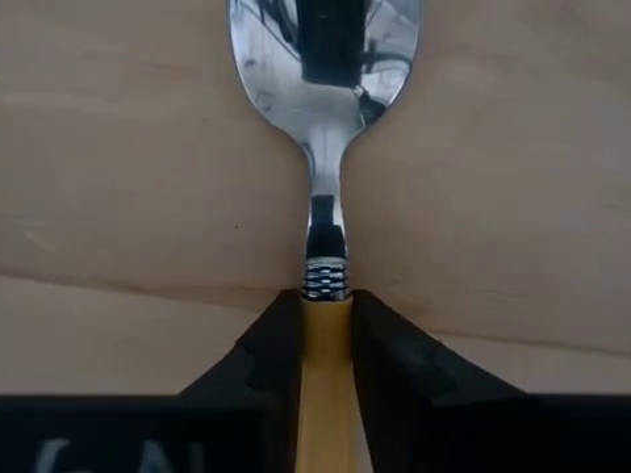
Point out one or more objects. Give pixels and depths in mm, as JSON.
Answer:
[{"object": "spoon", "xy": [326, 79], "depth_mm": 91}]

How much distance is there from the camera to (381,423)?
0.255ft

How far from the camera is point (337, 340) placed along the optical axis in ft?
0.315

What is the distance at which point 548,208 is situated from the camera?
0.325ft

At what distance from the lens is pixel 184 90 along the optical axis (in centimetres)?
9.1

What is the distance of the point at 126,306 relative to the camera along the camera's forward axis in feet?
0.330

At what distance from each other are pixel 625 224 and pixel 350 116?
0.067m

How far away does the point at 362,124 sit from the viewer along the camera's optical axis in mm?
92

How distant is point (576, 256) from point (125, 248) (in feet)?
0.345

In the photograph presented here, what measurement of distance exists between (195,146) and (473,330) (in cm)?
7.8

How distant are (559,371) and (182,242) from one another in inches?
3.79

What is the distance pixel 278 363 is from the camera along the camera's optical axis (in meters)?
0.067

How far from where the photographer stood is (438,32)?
0.303 feet

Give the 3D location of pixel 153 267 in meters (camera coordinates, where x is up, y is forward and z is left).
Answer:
(-0.007, 0.099, 0.039)

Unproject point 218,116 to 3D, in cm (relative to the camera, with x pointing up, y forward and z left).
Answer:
(2.7, 9.3, 2.1)
